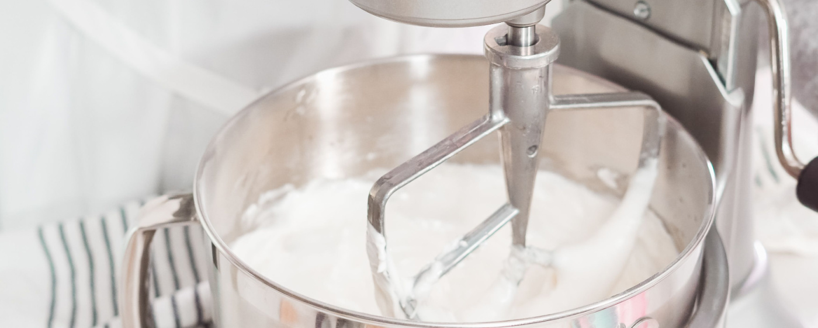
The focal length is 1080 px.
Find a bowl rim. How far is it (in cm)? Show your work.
Location: (496, 324)
Edges: (193, 189), (700, 242)
Apparent size = √((700 - 193)² + (242 - 189)²) = 510 px
True size ≈ 18.8 cm
Depth = focal length · true size / apparent size = 1080 · 18.8 / 510 = 39.8 cm
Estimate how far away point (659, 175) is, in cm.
50.6
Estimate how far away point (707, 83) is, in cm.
47.5
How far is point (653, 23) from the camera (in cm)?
49.4
